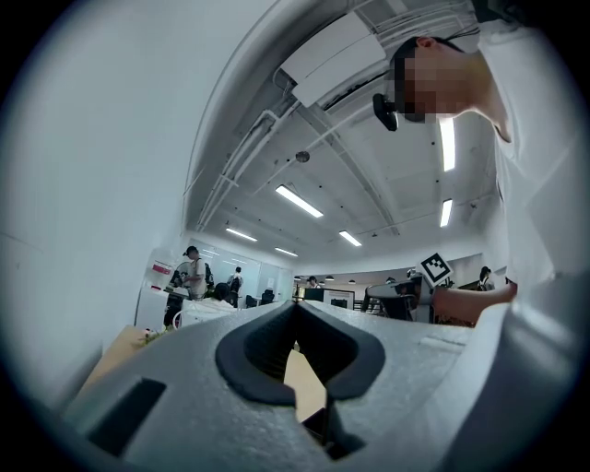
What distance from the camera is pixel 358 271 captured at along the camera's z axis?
5202 mm

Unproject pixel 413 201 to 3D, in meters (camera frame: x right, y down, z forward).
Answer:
(3.144, -0.851, 3.049)

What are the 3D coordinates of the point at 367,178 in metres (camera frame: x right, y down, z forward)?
(1.413, -1.090, 2.494)

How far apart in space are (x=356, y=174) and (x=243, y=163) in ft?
7.113

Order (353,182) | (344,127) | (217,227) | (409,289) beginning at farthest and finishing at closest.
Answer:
(217,227) > (353,182) > (344,127) > (409,289)

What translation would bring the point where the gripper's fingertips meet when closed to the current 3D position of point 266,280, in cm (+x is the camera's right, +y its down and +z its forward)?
(-120.2, 189.0, 532.7)

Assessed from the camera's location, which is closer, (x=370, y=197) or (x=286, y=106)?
(x=286, y=106)

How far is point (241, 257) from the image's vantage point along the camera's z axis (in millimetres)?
5210

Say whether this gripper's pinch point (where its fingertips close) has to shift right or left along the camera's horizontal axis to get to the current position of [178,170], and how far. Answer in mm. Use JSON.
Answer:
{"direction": "left", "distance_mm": 1057}

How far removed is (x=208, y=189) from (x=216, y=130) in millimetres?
2452

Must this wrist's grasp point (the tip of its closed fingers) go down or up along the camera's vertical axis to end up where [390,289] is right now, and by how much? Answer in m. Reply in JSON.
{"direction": "down", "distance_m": 0.065}

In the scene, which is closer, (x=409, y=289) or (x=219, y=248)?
(x=409, y=289)

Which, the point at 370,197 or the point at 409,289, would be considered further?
the point at 370,197

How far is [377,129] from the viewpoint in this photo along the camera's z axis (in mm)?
1763

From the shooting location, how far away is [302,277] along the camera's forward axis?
589.9 cm

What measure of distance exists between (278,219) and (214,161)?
2.993 meters

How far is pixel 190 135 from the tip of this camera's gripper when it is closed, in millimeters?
1319

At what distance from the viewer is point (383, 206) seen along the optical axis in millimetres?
3349

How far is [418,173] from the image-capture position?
229.5 centimetres

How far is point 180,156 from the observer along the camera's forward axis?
83.0 centimetres

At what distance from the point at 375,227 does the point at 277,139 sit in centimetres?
428.3

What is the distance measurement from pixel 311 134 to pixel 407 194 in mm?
2722

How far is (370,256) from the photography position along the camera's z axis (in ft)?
17.159

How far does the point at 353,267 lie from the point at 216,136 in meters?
5.822

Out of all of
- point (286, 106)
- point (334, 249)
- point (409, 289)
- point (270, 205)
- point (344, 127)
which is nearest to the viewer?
point (409, 289)

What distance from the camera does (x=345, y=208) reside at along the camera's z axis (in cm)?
407.2

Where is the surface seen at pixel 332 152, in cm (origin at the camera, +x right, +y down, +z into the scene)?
(70.8, -158.4, 247.1)
